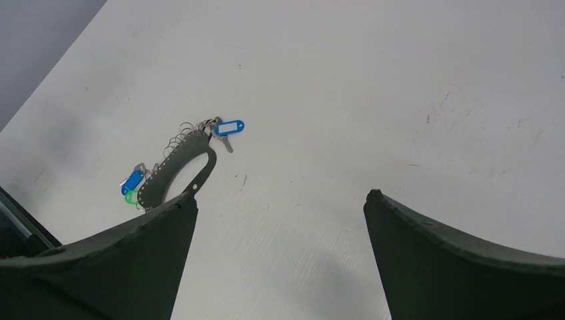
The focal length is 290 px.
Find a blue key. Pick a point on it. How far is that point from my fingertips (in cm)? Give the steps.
Where the fingertips would meet: pixel (280, 197), depth ≈ 14.9 cm
Blue key: pixel (228, 128), depth ≈ 46.4 cm
Ahead = object depth - fingertip depth = 46.4 - 14.9 = 31.5 cm
Right of the fingertips ≈ -8.6 cm
Down from the fingertips ≈ -7.3 cm
Distance = sqrt(ahead^2 + right^2 + down^2) = sqrt(31.5^2 + (-8.6)^2 + (-7.3)^2) = 33.5 cm
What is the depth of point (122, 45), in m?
0.64
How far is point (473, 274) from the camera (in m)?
0.07
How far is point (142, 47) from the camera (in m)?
0.61
